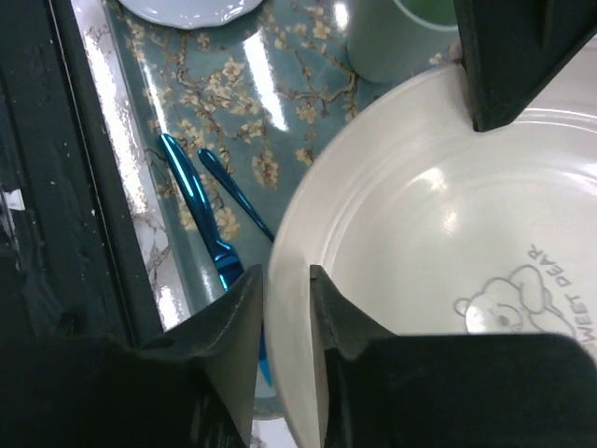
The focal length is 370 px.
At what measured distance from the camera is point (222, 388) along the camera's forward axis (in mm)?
76

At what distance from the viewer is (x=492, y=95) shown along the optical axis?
133 mm

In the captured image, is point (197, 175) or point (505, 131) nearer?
point (505, 131)

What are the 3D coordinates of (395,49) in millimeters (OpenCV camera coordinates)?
(65, -121, 250)

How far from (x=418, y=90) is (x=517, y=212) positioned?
0.211ft

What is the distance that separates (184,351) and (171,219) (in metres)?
0.23

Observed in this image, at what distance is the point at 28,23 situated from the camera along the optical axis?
0.28m

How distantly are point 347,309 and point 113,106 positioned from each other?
27.5 cm

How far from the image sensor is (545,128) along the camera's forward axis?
0.468 feet

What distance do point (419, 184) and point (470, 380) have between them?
12.9 cm

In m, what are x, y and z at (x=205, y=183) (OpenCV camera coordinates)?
(-0.076, -0.034, 0.293)

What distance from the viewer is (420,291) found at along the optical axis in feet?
0.50

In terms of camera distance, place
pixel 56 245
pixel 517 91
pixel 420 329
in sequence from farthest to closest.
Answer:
1. pixel 56 245
2. pixel 420 329
3. pixel 517 91

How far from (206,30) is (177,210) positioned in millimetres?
149

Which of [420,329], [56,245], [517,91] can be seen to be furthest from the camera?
[56,245]

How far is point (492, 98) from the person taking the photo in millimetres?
133

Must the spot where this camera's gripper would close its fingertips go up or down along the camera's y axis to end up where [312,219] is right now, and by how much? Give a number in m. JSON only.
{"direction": "up", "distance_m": 0.022}

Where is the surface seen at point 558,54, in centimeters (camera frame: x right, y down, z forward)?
(8.5, -5.7, 12.0)

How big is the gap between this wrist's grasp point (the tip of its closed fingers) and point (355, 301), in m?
0.03

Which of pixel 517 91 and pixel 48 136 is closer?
pixel 517 91

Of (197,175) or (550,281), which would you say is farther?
(197,175)

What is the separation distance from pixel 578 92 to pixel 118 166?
29.2 cm

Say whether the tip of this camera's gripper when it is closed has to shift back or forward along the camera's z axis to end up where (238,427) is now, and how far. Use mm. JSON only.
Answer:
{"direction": "back", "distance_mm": 57}

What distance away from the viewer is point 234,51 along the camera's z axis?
0.985 ft

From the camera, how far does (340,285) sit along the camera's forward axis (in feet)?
0.50

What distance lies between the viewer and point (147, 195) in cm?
29.0

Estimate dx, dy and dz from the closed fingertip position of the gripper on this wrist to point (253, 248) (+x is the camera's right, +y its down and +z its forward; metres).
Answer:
(-0.033, -0.001, 0.149)
